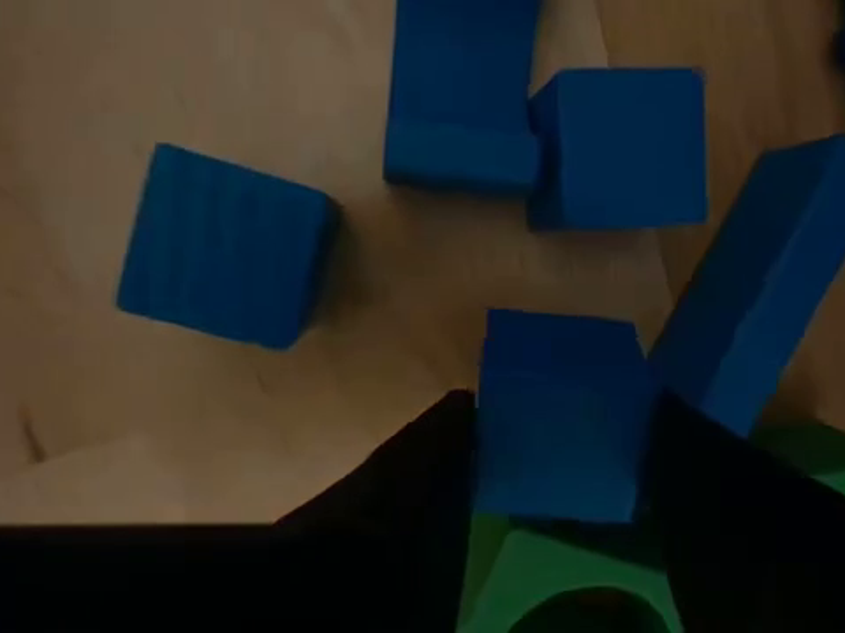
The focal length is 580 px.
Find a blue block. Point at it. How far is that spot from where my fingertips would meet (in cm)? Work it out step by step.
Where the fingertips would meet: at (553, 416), depth ≈ 10.9 cm
Blue block: at (564, 414), depth ≈ 9.2 cm
Forward = object depth - fingertip depth = 9.2 - 10.9 = -1.7 cm
Right of the fingertips ≈ 0.0 cm
Down from the fingertips ≈ -0.3 cm
Distance = √(forward² + right² + down²) = √((-1.7)² + 0.0² + (-0.3)²) = 1.7 cm
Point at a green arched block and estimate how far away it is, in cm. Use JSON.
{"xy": [565, 582], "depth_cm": 11.8}
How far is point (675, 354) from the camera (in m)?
0.14
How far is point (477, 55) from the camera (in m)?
0.12
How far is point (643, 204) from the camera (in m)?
0.11
